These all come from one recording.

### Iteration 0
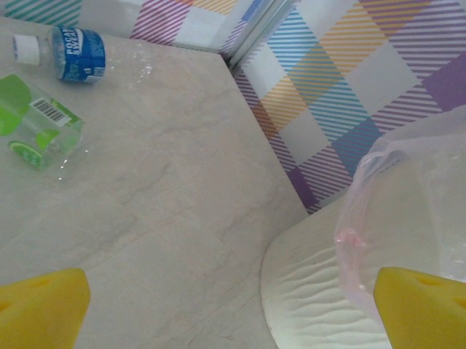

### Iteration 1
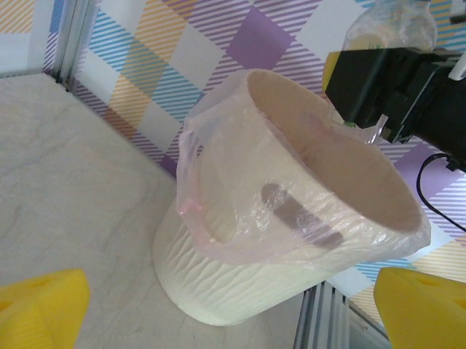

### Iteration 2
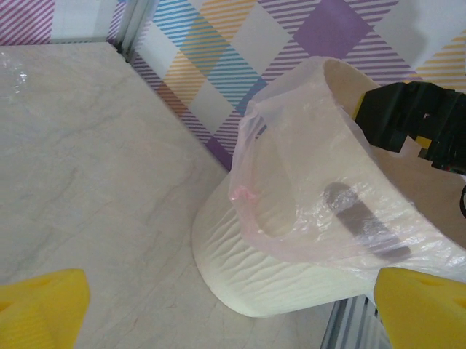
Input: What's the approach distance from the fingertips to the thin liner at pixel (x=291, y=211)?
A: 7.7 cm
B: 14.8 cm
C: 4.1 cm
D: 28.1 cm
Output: B: 14.8 cm
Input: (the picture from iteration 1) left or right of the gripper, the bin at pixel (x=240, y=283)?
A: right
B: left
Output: A: right
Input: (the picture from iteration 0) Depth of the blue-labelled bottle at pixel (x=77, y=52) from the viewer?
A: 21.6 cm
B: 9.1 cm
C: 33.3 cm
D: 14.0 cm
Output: C: 33.3 cm
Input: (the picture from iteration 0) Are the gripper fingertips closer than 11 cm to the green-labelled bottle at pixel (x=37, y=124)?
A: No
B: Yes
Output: A: No
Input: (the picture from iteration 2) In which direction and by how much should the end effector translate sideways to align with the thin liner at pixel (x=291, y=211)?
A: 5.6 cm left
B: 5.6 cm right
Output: B: 5.6 cm right
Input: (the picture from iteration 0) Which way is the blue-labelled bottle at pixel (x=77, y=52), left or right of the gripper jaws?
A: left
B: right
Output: A: left
